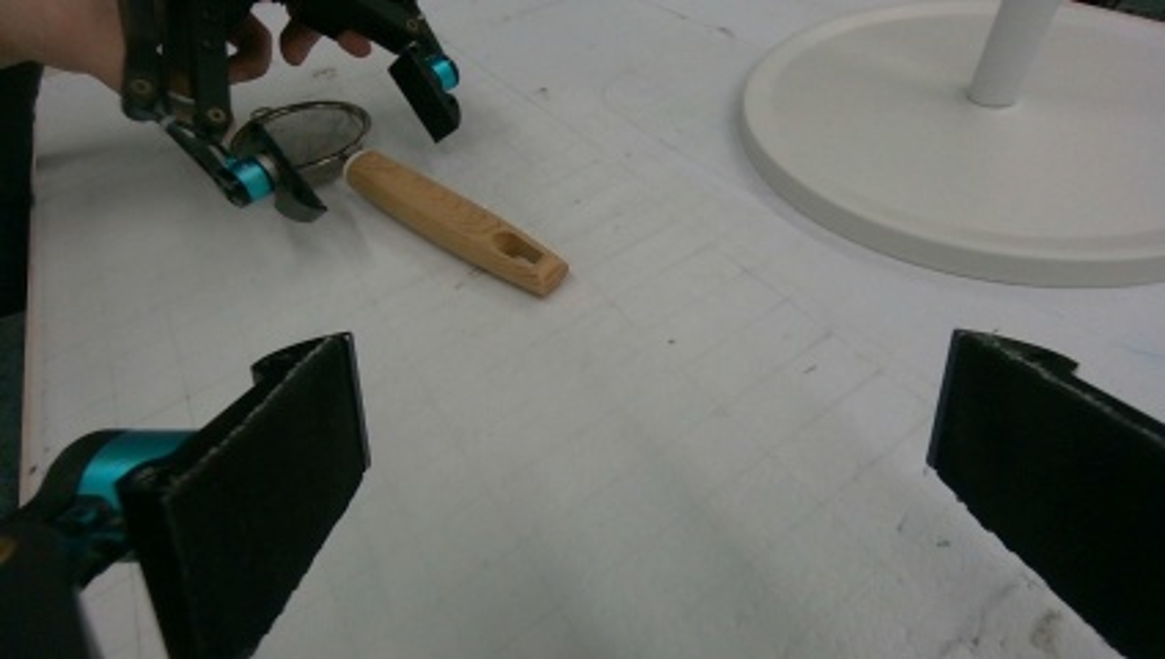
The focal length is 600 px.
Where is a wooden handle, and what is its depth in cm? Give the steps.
Pixel: (427, 207)
Opposite edges: (441, 246), (467, 201)
Apparent span = sqrt((467 - 441)^2 + (246 - 201)^2) = 52 px
Actual span ≈ 2.1 cm
Depth = focal length * actual span / apparent span = 600 * 2.1 / 52 = 24.2 cm
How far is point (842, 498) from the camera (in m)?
0.16
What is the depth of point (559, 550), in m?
0.16
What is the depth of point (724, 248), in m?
0.23
